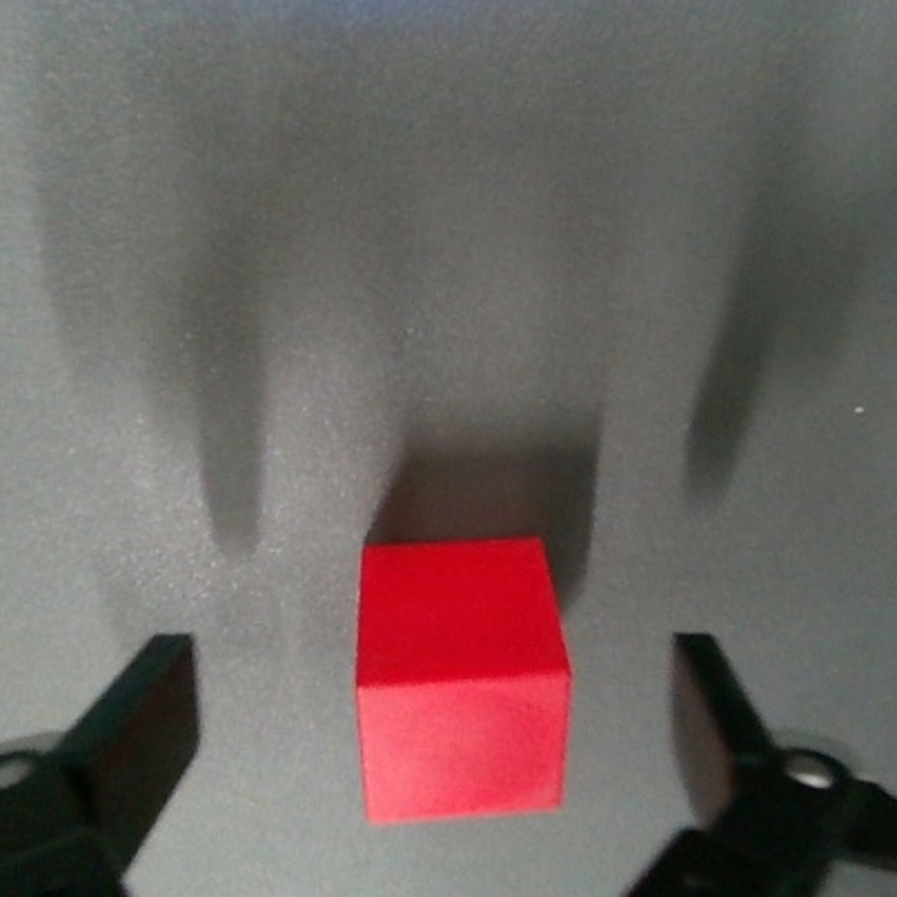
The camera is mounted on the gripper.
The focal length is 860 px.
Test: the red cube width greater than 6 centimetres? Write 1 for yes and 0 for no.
0
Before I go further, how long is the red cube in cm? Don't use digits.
five centimetres
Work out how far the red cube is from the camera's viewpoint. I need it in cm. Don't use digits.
fourteen centimetres
